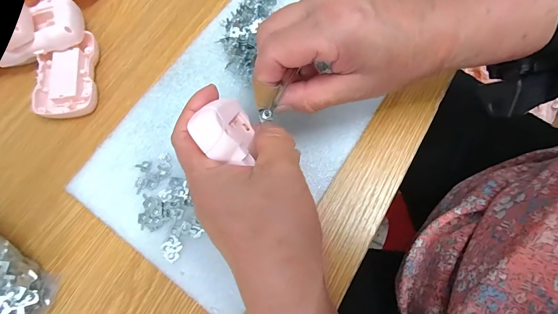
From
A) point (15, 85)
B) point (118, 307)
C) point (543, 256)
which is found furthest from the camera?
point (15, 85)

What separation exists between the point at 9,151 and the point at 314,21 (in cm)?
30.6

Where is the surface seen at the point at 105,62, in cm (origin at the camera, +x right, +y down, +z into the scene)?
(-17.7, -9.7, 31.6)

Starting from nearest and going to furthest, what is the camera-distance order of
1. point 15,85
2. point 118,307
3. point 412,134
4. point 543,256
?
point 543,256 → point 118,307 → point 412,134 → point 15,85

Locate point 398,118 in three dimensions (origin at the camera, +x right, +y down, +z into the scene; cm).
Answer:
(11.1, -3.6, 28.7)

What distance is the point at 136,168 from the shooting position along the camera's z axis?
270 millimetres

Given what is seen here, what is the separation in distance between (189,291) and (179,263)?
0.022 meters

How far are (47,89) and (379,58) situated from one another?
0.301 m

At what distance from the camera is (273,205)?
164 mm

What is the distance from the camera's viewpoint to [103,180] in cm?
26.6

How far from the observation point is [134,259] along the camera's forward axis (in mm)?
255

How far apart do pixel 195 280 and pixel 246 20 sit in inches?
9.31

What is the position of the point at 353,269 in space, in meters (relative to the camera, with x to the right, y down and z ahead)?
(0.060, 0.090, 0.249)

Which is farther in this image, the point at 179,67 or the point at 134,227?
the point at 179,67

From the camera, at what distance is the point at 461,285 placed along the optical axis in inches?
10.10

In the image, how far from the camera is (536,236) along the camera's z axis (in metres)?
0.216

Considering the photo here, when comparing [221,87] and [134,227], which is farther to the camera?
[221,87]

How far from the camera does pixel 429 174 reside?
0.560 m

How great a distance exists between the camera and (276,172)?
0.572 ft

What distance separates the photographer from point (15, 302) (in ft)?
0.738

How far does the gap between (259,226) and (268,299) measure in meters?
0.037

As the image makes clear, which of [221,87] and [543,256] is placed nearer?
[543,256]

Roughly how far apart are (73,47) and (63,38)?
14 mm
